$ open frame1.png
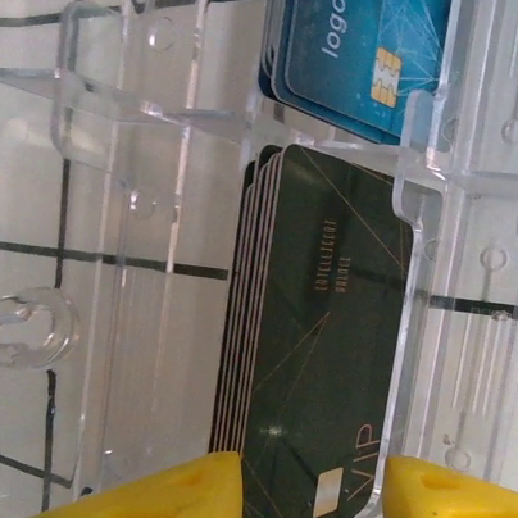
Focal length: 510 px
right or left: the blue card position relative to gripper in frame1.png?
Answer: right
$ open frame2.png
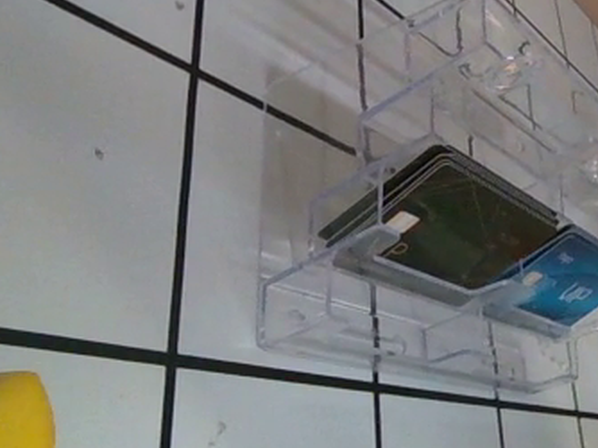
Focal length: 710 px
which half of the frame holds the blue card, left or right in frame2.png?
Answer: right
